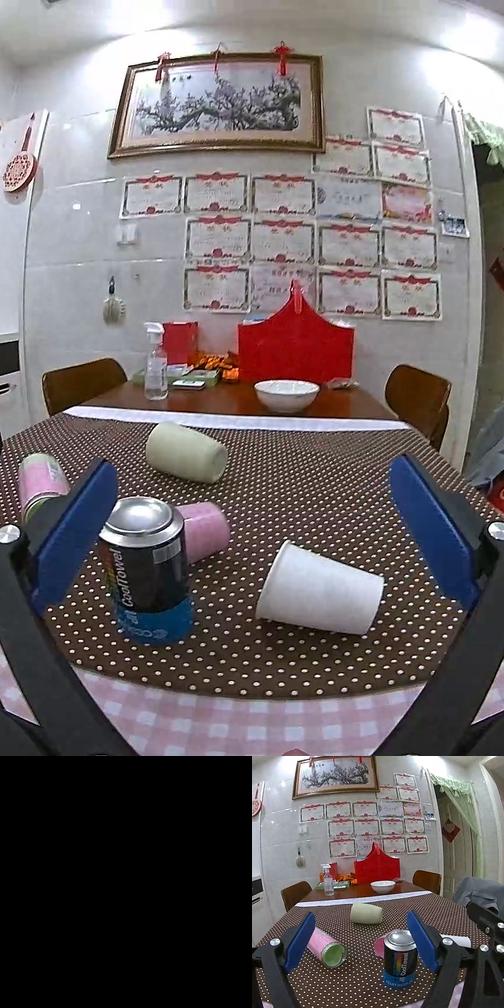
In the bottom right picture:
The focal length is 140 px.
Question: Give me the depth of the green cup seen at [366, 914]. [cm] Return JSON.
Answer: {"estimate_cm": 48.5}

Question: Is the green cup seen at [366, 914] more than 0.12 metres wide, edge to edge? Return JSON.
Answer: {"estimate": false}

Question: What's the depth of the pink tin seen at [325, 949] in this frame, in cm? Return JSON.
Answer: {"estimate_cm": 27.5}

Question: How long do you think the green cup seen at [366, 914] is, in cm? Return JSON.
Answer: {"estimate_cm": 11.7}

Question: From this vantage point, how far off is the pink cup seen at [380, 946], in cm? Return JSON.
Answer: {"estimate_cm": 32.3}

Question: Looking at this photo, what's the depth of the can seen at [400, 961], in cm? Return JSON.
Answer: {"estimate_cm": 19.4}

